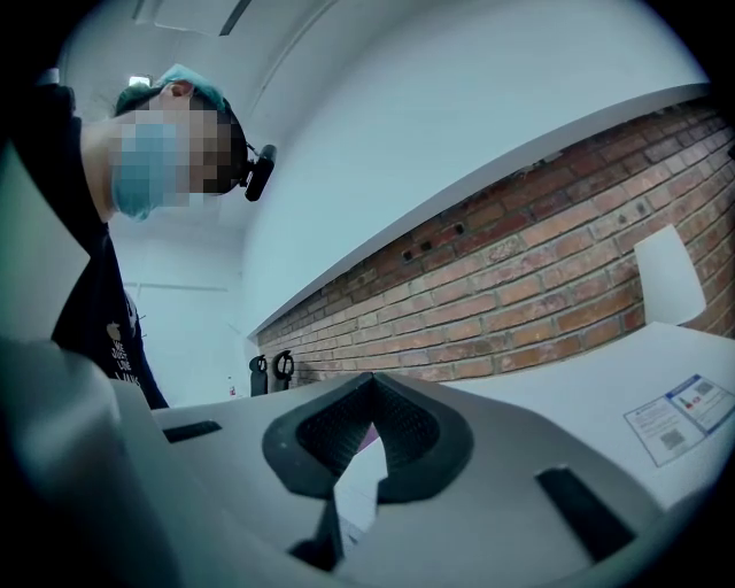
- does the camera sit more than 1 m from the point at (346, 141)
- No
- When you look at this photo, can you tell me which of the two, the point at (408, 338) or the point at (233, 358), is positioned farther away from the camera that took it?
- The point at (233, 358)
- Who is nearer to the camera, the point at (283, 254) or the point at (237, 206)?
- The point at (283, 254)
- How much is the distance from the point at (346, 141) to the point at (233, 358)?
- Roughly 2.385 m
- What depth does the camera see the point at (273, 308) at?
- Roughly 1.113 m
